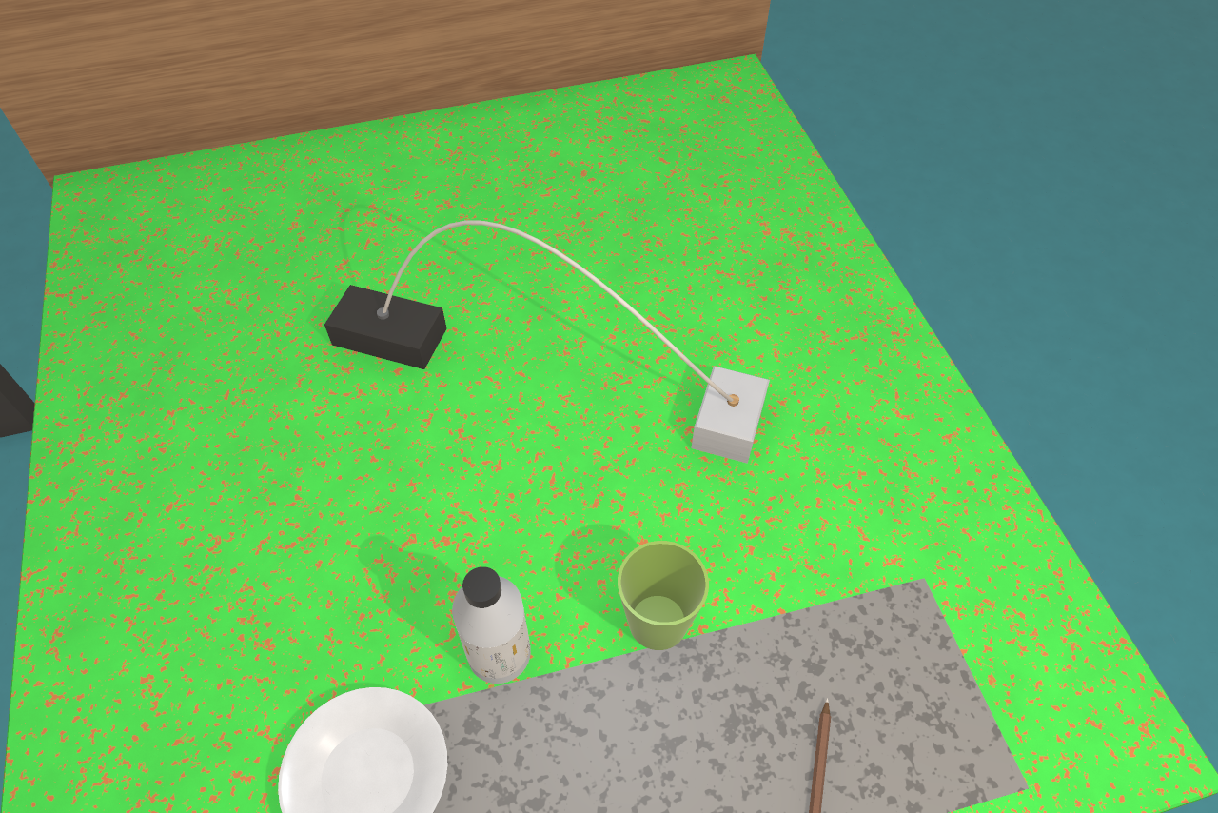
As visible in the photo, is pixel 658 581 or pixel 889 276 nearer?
pixel 658 581

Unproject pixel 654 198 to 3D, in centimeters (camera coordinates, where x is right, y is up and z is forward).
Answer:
(6.0, 27.5, 121.0)

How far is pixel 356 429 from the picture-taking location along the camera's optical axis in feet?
3.268

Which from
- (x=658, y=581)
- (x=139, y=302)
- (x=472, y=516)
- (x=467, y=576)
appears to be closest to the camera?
(x=467, y=576)

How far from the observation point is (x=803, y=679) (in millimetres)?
840

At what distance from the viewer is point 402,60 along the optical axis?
4.064 feet

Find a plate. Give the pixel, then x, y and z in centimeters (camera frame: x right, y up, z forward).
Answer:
[365,757], at (-21.1, -30.4, 79.5)

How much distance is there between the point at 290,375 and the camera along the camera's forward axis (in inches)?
40.87

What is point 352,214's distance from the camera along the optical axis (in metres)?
1.189

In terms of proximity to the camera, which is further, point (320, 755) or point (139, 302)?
point (139, 302)

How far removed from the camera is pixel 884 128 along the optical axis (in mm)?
2414

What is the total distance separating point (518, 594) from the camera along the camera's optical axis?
769 millimetres

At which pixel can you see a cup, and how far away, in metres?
[661,592], 0.877 metres

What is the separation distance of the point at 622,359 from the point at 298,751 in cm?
52.4

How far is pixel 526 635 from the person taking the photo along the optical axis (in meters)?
0.810

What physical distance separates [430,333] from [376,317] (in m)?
0.065

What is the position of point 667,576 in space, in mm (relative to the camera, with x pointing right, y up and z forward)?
(55, -159, 855)

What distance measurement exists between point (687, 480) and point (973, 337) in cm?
128.5

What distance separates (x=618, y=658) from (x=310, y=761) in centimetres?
28.2
